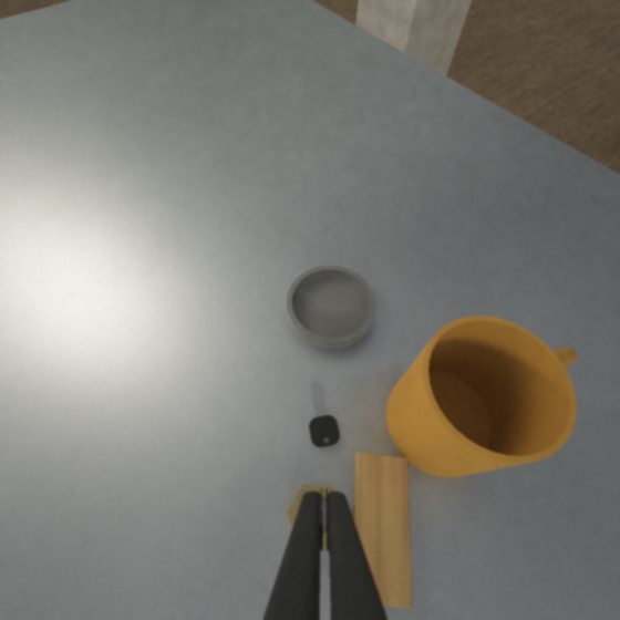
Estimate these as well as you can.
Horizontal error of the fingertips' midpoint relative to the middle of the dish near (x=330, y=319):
147mm
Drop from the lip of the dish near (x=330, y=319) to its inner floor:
11mm
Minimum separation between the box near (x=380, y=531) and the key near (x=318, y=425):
14mm
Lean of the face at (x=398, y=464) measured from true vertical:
90°
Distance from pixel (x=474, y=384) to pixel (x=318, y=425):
120mm
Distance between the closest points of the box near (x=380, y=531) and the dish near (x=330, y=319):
79mm
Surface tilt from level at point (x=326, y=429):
0°
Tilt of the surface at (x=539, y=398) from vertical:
0°
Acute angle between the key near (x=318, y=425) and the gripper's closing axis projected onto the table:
78°
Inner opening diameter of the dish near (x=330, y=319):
65mm
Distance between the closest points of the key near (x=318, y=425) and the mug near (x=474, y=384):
36mm
